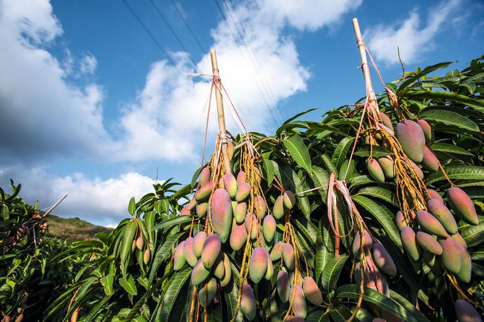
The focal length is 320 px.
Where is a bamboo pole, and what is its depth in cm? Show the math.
Location: (220, 112)
Endpoints: (212, 49), (228, 172)
Span in the image = sqrt((228 - 212)**2 + (172 - 49)**2) = 124 px
Real span ~ 36.1 cm
Depth = focal length * real span / span in the image = 320 * 36.1 / 124 = 93.2 cm
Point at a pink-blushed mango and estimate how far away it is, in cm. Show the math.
Location: (222, 213)
Endpoints: (219, 188), (224, 242)
Span in the image = sqrt((224 - 219)**2 + (242 - 188)**2) = 54 px
Real span ~ 13.6 cm
Depth = focal length * real span / span in the image = 320 * 13.6 / 54 = 80.6 cm
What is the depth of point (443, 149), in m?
0.958
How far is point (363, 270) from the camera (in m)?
0.739
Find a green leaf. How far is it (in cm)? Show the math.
Location: (449, 119)
Endpoints: (422, 113), (478, 126)
Span in the image = sqrt((478 - 422)**2 + (126 - 113)**2) = 57 px
Real span ~ 16.9 cm
Depth = focal length * real span / span in the image = 320 * 16.9 / 57 = 94.9 cm
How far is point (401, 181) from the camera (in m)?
0.811
